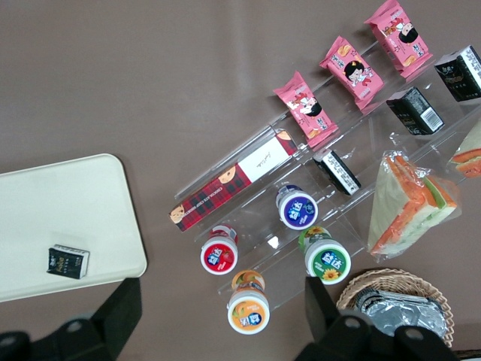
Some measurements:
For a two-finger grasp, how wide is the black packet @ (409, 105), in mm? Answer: 48 mm.
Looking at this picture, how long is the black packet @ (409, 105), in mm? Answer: 79 mm.
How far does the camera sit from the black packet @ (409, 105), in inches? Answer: 16.6 in.
